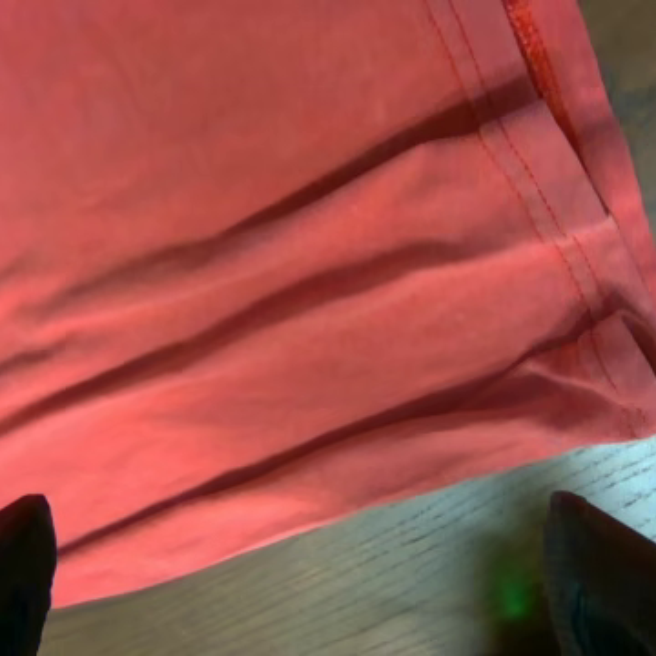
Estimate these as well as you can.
how much further forward from fingertips to the orange-red garment @ (192, 265)
Give it in centimeters.

Approx. 15.2 centimetres

Could you tell me how far to the left or right the orange-red garment @ (192, 265) is from the fingers, in centimeters?

4.1 centimetres left

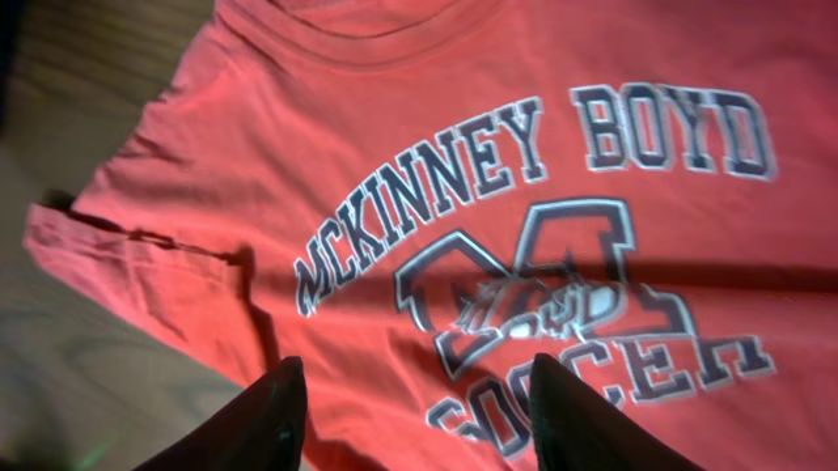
how much further forward from fingertips to the orange-red garment @ (426, 190)
Give it in centimeters.

Approx. 17.1 centimetres

Could you tell me how far to the left or right the orange-red garment @ (426, 190) is from the fingers, in centimeters?

0.5 centimetres right

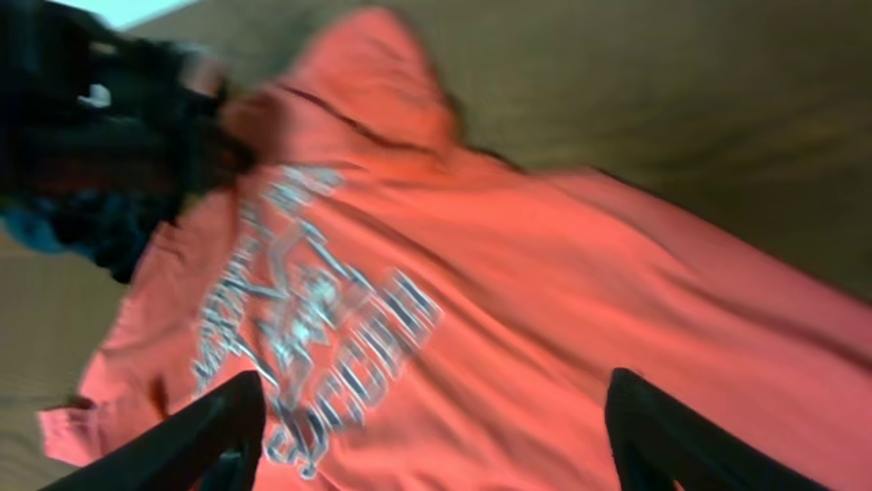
how much further forward from fingertips to the orange-red garment @ (433, 287)
Give it in centimeters.

Approx. 24.2 centimetres

